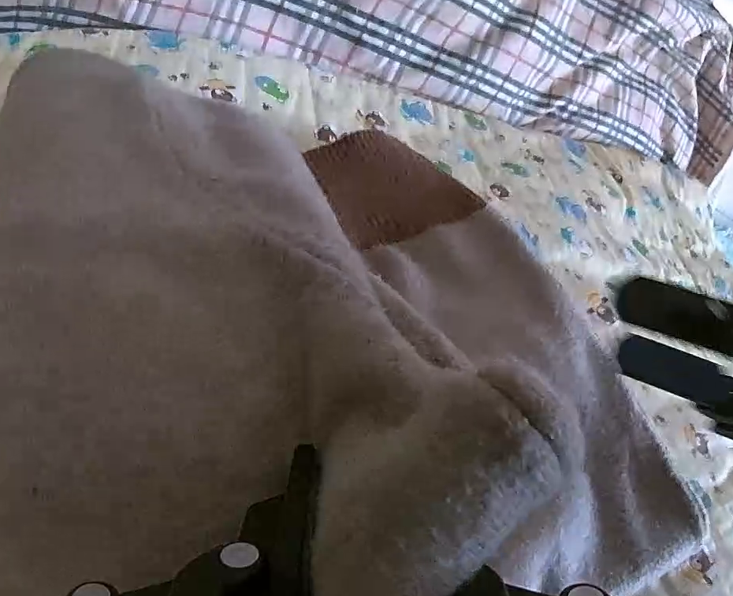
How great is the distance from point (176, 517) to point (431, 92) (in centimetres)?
41.3

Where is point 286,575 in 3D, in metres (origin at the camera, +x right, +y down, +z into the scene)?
(-0.013, 0.046, 0.071)

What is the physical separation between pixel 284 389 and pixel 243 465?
23 mm

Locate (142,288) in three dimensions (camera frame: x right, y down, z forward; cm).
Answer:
(-6.7, -0.4, 13.5)

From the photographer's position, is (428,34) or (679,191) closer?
(428,34)

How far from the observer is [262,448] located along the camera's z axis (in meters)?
0.118

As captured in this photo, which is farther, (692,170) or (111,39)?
(692,170)

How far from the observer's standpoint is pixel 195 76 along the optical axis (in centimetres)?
28.4

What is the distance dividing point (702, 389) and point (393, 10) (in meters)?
0.361

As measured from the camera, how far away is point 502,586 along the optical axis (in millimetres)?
67

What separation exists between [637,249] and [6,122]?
18.48 inches

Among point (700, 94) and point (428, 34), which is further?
point (700, 94)

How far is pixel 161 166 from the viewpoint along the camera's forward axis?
0.568 feet

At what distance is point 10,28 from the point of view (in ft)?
0.841

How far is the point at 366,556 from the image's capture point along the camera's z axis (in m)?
0.072

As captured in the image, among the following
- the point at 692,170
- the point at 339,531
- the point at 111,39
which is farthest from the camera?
the point at 692,170

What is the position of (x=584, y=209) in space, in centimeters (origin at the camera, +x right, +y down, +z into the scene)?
(19.1, -8.0, 39.4)

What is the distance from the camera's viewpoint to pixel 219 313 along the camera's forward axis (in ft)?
0.453

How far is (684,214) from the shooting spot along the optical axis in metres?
0.542

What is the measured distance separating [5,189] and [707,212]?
777 mm

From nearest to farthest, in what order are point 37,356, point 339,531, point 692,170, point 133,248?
1. point 339,531
2. point 37,356
3. point 133,248
4. point 692,170

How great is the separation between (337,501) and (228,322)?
70mm

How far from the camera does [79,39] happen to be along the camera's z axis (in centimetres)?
26.2
